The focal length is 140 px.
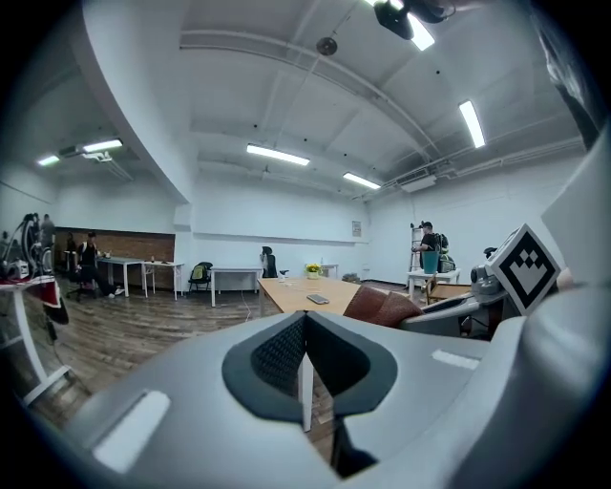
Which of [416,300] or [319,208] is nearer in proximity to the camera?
[416,300]

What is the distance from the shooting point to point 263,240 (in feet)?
12.013

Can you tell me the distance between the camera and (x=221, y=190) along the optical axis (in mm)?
3186

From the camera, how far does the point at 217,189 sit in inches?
123.73

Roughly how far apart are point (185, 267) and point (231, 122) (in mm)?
3195

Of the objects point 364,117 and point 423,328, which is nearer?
point 423,328

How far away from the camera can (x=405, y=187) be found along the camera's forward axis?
10.988 ft

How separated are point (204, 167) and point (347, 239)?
4672 mm

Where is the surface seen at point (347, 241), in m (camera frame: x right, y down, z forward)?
(1.501, -0.043, 4.725)

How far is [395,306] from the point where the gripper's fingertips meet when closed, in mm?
119

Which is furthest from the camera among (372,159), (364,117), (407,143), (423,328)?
(372,159)

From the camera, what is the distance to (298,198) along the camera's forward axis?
4.043 metres

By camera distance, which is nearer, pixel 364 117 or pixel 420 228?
pixel 364 117

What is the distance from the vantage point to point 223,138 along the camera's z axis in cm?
233.2

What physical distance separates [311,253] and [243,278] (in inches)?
78.48

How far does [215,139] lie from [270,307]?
3545 millimetres

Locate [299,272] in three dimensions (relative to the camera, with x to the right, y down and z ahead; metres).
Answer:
(-0.116, 0.858, 4.013)

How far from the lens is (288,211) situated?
12.829ft

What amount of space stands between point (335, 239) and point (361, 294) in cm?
443.6

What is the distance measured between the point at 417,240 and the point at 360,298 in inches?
178.30

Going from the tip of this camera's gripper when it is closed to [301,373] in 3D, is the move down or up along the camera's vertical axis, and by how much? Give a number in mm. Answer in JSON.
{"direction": "down", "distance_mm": 498}

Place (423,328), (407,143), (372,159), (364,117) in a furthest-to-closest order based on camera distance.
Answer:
(372,159) → (407,143) → (364,117) → (423,328)

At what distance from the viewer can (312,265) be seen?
1617mm

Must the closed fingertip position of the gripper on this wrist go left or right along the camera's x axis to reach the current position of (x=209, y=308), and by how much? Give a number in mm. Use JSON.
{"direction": "left", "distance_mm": 1670}

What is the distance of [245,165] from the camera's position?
3054 mm

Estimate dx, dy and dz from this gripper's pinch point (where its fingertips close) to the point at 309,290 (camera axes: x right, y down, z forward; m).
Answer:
(0.040, 0.313, 0.945)

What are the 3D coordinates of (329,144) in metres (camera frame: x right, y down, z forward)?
(0.566, -2.095, 2.712)
